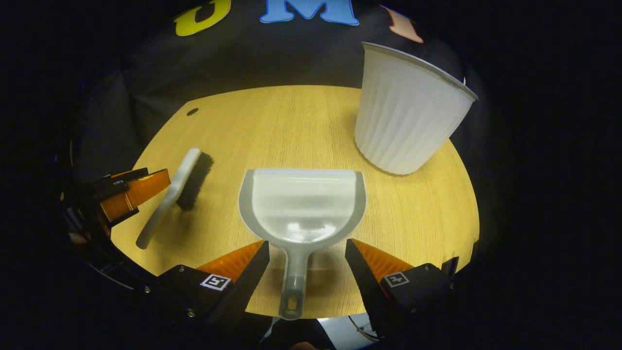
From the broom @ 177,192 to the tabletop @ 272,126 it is 24.7 centimetres.
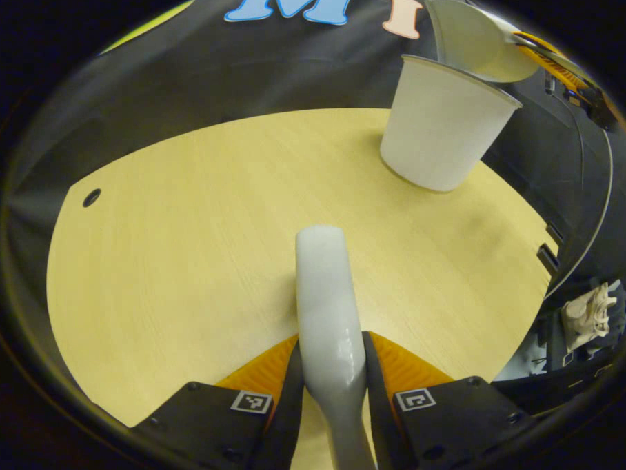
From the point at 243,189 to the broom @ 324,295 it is 23.9 centimetres.
